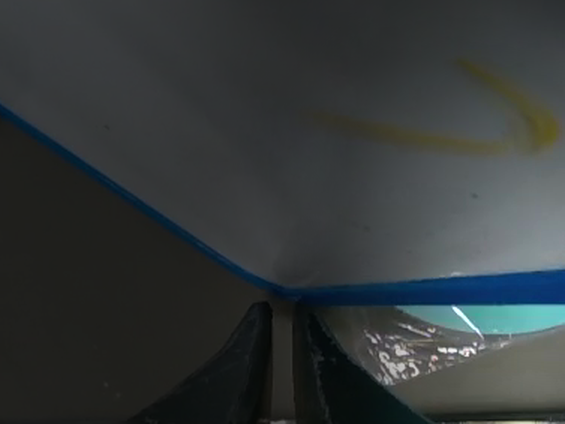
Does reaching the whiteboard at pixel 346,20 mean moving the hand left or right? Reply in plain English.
Right!
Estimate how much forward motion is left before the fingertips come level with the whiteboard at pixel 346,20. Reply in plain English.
Around 22 mm forward.
